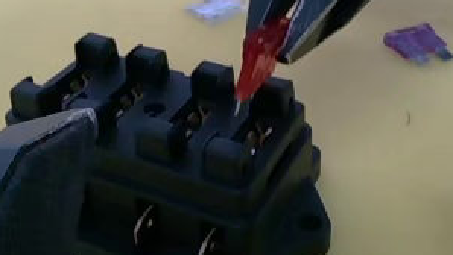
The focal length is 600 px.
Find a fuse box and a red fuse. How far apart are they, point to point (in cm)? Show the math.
Fuse box: at (171, 160), depth ≈ 12.7 cm
Red fuse: at (262, 56), depth ≈ 12.5 cm
Offset in the image plane ≈ 2.9 cm
Depth offset = 12.7 − 12.5 = 0.2 cm
Straight-line distance = √(offset in the image plane² + depth offset²) = √(2.9² + 0.2²) = 2.9 cm
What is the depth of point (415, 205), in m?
0.15
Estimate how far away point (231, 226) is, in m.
0.12
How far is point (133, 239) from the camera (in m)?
0.13
